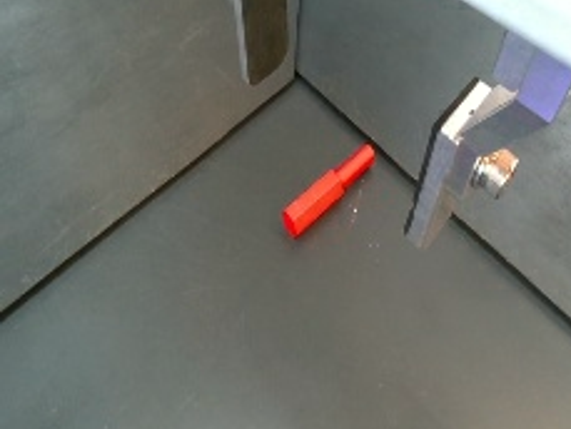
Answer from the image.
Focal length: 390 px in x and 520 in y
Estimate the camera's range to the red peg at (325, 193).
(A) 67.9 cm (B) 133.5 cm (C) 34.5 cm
C
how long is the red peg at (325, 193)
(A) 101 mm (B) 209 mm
A
